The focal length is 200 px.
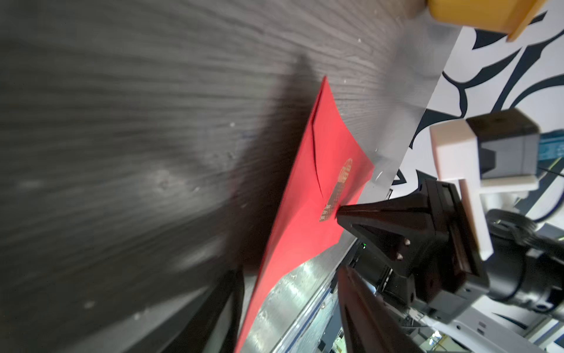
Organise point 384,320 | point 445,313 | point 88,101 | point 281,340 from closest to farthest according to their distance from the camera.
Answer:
point 88,101 < point 384,320 < point 445,313 < point 281,340

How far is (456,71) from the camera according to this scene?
1.696ft

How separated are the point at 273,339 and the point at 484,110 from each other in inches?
26.81

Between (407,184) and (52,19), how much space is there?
74.0cm

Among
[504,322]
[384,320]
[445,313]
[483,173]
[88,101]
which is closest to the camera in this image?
[88,101]

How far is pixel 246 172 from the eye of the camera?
7.3 cm

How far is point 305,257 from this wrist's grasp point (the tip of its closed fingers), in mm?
83

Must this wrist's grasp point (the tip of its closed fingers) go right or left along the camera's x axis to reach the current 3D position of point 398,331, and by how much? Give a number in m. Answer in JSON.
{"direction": "right", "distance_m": 0.034}

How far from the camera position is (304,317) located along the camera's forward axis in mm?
301

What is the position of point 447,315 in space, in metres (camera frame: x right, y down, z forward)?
(0.123, 0.103, 0.149)

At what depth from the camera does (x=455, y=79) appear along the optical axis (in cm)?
52.3

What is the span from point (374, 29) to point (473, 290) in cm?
16.3

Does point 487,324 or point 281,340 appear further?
point 487,324

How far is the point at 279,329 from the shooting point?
0.704 ft

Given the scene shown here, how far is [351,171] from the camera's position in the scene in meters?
0.175

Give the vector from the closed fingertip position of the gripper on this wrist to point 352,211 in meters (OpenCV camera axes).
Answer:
(0.065, -0.014, 0.095)

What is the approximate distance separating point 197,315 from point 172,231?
29 millimetres

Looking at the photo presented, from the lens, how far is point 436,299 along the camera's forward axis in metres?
0.147

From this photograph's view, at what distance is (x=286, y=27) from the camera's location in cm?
6.0

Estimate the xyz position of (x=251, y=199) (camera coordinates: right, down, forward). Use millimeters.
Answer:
(-14, 11, 83)

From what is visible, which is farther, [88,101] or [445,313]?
[445,313]

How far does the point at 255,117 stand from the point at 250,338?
16.3 centimetres

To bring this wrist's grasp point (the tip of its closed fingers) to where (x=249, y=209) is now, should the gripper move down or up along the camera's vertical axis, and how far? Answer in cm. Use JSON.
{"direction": "up", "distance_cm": 3.5}

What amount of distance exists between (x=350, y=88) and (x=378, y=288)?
1.337 feet

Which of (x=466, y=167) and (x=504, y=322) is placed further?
(x=504, y=322)

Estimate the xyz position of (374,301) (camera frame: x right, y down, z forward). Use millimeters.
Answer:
(32, 44, 71)

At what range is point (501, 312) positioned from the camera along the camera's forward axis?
0.954 ft
